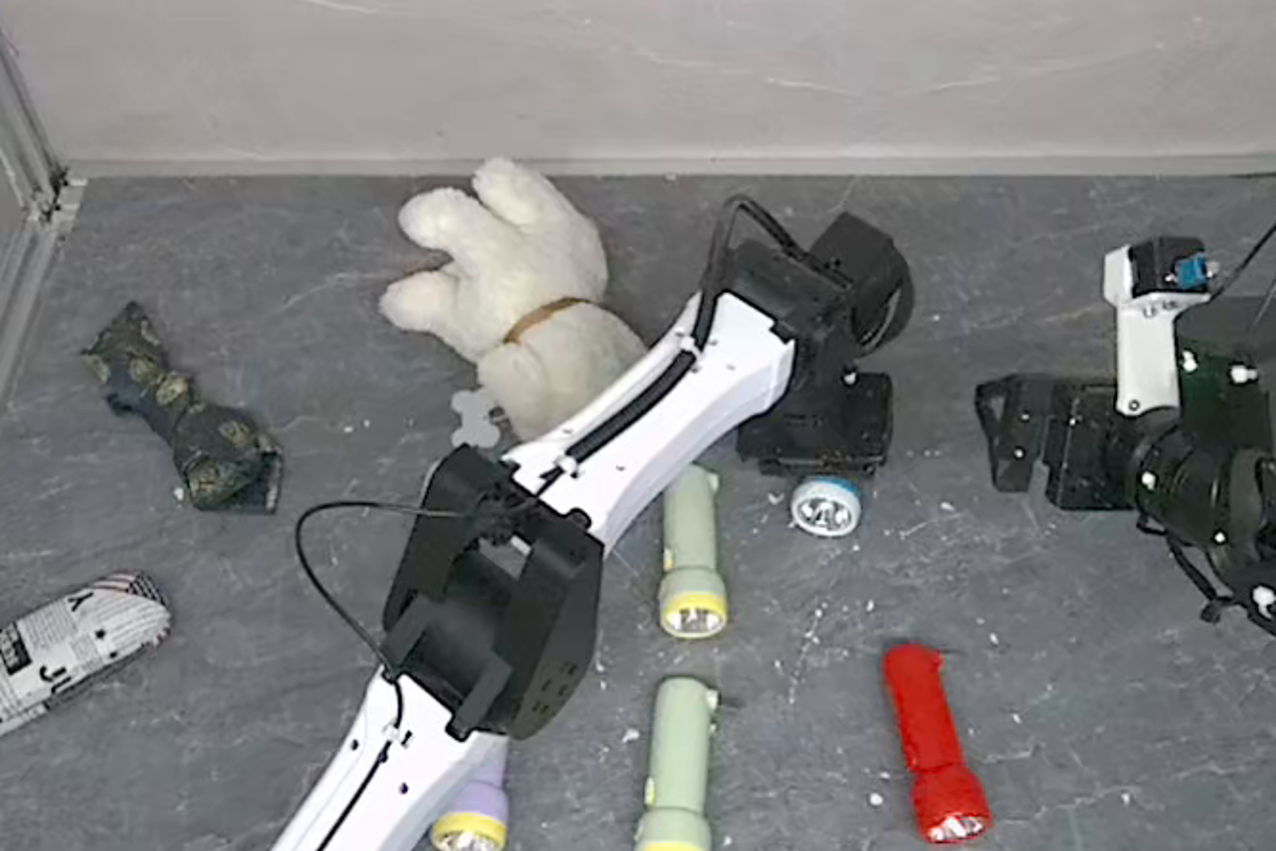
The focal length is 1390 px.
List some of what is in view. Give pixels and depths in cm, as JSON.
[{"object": "red flashlight", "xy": [949, 794], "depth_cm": 85.0}]
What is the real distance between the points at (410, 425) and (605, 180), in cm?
29.9
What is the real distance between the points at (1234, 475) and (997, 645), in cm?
37.0
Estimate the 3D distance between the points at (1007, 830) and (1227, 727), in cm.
17.2
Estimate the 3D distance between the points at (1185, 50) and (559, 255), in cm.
56.5
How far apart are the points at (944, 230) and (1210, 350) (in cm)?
58.4
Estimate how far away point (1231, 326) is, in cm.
63.2
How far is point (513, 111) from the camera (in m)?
1.223
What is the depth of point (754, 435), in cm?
96.8
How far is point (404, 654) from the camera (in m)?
0.689
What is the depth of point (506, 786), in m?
0.870
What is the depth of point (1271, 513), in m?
0.611
